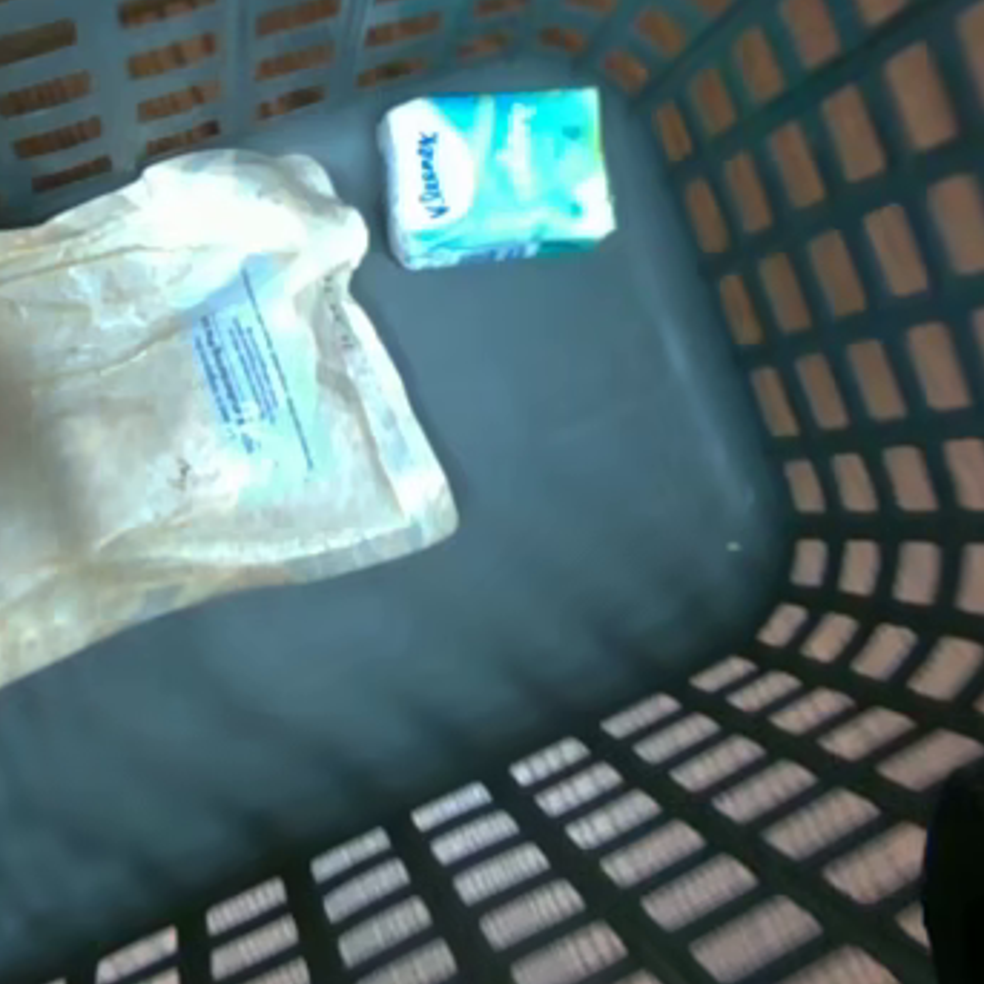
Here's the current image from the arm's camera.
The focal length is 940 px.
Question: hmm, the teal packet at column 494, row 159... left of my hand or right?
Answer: right

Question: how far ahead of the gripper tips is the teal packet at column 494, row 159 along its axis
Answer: approximately 10.1 inches

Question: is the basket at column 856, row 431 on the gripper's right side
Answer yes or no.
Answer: yes

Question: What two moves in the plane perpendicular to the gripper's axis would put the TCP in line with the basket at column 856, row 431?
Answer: 6.0 inches right, 1.6 inches down

